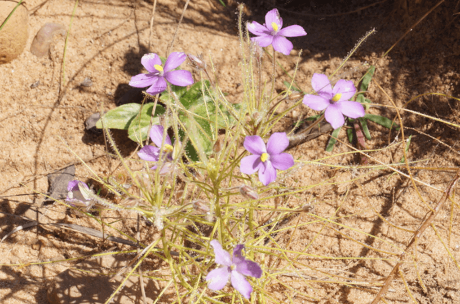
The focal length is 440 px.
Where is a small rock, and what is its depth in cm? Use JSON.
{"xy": [59, 183], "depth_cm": 22.1}
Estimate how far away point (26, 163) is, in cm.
22.4
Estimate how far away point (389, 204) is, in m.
0.224
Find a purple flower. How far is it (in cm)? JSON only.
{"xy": [161, 73], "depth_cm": 17.2}
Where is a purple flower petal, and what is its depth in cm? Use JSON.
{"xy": [316, 102], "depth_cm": 15.7}
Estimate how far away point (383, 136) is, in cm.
24.0
